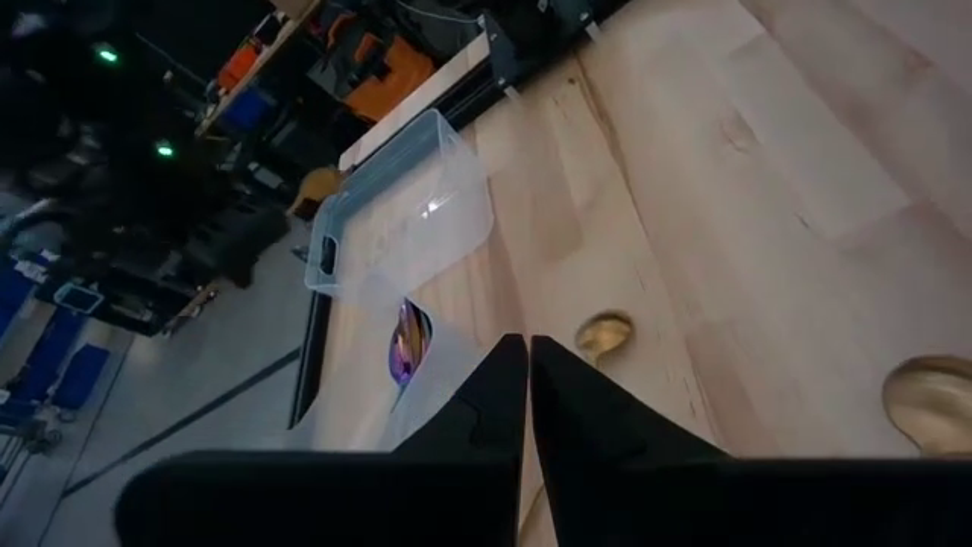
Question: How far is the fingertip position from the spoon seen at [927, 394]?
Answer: roughly 198 mm

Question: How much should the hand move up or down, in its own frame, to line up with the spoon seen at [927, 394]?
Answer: 59 mm down

